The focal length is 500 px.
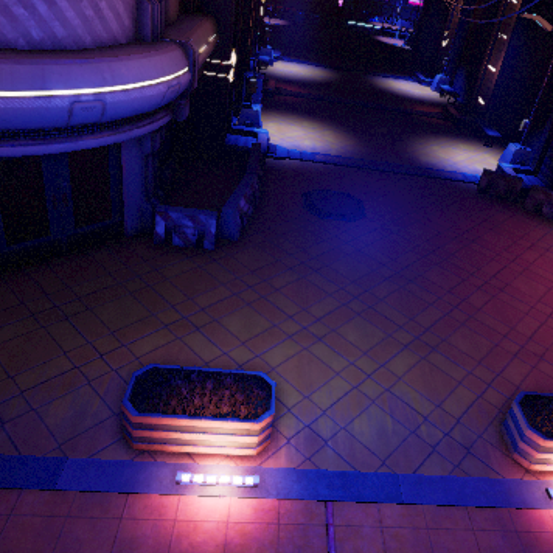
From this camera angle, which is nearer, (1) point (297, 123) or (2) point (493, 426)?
(2) point (493, 426)

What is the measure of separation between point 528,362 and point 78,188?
35.0 feet

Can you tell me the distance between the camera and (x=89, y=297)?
429 inches

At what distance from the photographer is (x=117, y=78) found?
357 inches

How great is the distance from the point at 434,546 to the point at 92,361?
6.41m

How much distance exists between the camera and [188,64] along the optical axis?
1097 cm

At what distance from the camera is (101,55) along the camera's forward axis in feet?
29.8

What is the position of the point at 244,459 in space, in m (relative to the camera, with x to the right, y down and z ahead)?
(-0.44, 2.81, 8.15)

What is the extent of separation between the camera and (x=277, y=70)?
98.0 ft

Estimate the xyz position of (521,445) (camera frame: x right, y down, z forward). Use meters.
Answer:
(4.14, 2.80, 8.21)

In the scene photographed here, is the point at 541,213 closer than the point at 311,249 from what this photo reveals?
No

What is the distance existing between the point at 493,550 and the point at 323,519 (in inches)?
98.0

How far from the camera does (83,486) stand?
759cm

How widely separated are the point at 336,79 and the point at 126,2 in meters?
22.5

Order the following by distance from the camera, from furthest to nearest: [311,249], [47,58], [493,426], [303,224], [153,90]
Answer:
[303,224] > [311,249] > [153,90] > [493,426] > [47,58]

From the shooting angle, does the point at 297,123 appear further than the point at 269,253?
Yes

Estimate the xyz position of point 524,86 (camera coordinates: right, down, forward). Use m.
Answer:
(12.06, -9.27, 22.25)

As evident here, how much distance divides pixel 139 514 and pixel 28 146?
247 inches

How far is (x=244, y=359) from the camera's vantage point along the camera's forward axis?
9.86 meters

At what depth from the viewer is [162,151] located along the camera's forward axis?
15440mm

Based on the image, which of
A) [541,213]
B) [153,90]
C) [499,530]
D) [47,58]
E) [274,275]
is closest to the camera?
[499,530]

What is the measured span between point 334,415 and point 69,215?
733 cm

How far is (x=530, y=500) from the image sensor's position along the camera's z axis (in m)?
7.88
